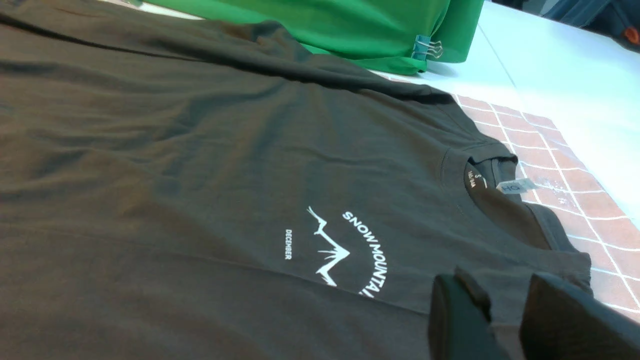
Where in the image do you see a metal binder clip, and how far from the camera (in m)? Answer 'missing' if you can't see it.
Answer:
(424,46), 0.640 m
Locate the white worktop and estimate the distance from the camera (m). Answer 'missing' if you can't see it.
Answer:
(550,70), 0.848 m
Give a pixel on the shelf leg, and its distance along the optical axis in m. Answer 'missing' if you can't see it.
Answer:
missing
